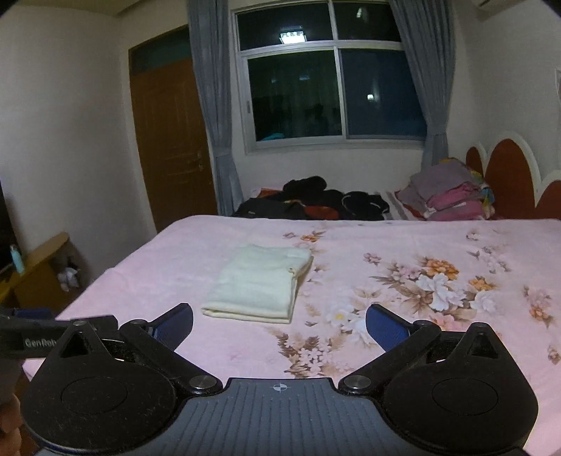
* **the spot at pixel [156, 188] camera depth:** 8.6 feet
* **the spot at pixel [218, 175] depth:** 7.5 feet
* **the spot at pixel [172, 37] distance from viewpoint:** 6.5 feet
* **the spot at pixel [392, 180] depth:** 7.2 feet
